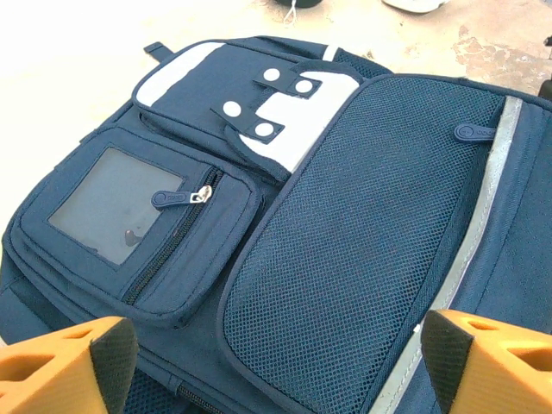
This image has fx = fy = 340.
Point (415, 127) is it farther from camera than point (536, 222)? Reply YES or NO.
YES
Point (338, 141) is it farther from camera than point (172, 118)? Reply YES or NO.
NO
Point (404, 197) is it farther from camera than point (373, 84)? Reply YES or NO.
NO
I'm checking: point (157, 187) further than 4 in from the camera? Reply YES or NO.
YES
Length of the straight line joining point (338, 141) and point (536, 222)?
They're about 5.0 in apart.
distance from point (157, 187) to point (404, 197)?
6.9 in or so.
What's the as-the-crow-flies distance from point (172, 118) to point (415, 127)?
Looks like 7.5 in.
